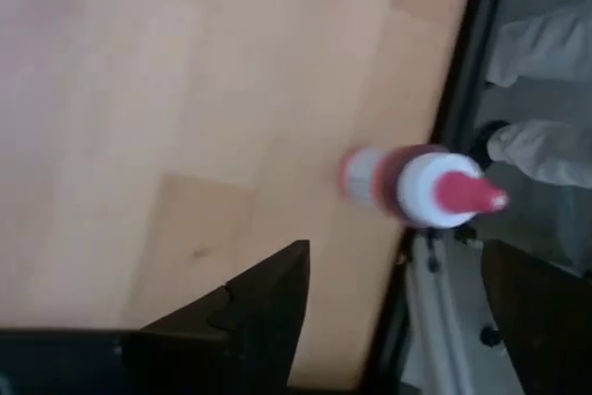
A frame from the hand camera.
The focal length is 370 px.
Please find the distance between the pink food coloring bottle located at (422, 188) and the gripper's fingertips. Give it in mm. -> 40
